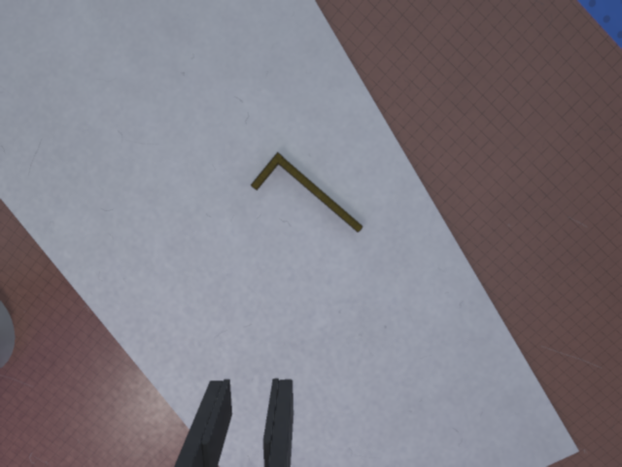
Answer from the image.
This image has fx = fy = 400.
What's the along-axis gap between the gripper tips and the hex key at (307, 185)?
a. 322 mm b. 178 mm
b.
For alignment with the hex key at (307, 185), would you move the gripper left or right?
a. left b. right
b.
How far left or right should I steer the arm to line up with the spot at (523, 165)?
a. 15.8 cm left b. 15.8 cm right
b.
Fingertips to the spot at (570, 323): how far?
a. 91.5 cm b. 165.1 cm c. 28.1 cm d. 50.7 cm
c.
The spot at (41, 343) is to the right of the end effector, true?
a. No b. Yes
a.
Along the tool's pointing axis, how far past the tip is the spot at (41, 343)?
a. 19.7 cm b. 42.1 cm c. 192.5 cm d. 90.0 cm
a.
